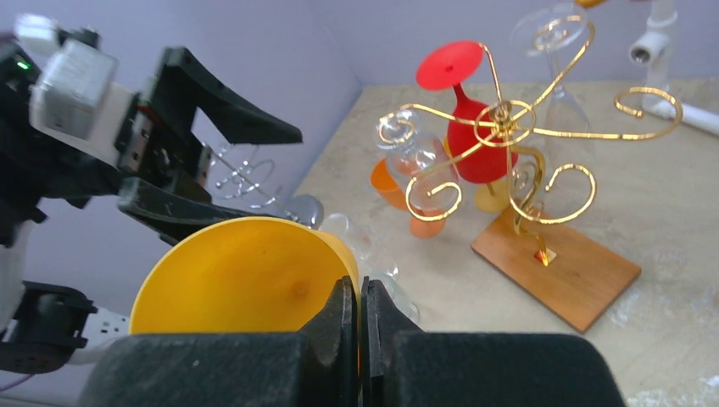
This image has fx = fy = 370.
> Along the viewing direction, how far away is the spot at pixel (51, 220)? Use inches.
That's 25.2 in.
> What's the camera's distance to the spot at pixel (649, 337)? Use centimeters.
Roughly 46.6 cm from the viewpoint.
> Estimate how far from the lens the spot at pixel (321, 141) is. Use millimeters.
Roughly 1060 mm from the viewpoint.
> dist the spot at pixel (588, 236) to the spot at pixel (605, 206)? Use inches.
I get 2.4 in.
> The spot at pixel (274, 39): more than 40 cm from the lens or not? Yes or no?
Yes
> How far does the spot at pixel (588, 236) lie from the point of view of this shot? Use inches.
Somewhere near 22.4 in.
